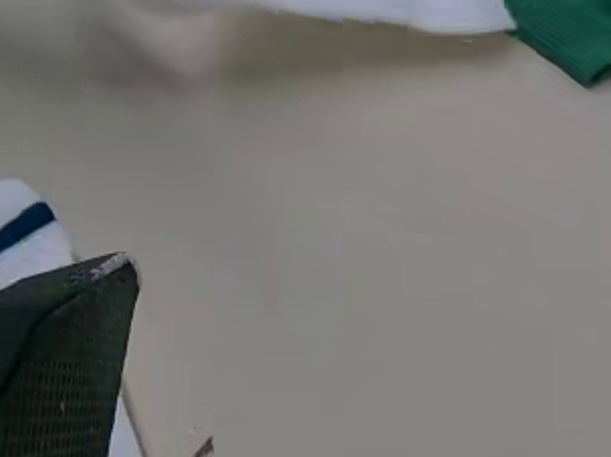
Which is closer to where the photo was taken from, the spot at (113,315) or the spot at (343,55)? Format: JSON
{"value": "spot at (113,315)"}
Which sits further from the lens, the spot at (9,101) or the spot at (182,453)? Format: JSON
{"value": "spot at (9,101)"}
Check whether the distance from the camera to the spot at (25,383) exceeds 3cm. Format: JSON
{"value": true}
Give the depth of the spot at (249,443) relative to the camera. In centimetres, please. Format: JSON
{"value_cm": 19.9}
please estimate depth for the spot at (432,77)
In centimetres, please. Format: JSON
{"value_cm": 31.8}
Measure how far the spot at (113,315) and the spot at (182,453) are from each other. In centimetres, please. Format: JSON
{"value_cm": 10.8}
